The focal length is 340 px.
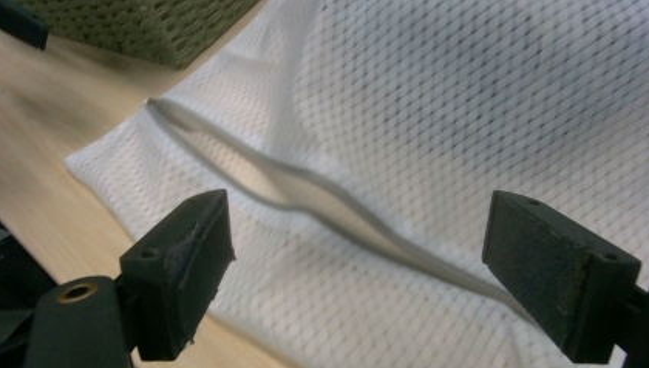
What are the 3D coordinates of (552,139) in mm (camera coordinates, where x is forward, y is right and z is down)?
(162, 111, -21)

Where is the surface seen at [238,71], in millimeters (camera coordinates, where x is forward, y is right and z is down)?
(296, -76, -99)

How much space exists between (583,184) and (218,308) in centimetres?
19.8

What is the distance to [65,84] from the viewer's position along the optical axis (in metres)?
0.329

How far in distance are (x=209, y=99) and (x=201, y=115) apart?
2.1 cm

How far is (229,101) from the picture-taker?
0.903 ft

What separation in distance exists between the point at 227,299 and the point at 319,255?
55 millimetres

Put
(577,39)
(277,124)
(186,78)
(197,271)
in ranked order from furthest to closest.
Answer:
(186,78) > (277,124) > (577,39) > (197,271)

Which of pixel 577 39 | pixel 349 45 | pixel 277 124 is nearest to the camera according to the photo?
pixel 577 39

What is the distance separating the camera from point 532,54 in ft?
0.497

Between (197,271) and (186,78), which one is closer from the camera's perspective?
(197,271)

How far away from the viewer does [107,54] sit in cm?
35.2

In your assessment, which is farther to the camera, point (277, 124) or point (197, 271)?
point (277, 124)

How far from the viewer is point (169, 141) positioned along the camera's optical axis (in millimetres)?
249

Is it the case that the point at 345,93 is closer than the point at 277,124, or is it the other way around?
the point at 345,93

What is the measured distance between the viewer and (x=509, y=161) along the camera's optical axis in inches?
6.68

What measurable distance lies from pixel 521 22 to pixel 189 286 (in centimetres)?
16.9

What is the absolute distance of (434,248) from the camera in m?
0.181

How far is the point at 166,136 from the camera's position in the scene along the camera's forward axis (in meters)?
0.252

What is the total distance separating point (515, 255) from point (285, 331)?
123 millimetres

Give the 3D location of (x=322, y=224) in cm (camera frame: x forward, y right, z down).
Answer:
(19.8, -0.1, 2.4)

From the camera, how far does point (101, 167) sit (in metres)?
0.253

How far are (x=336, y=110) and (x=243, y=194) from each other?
82mm
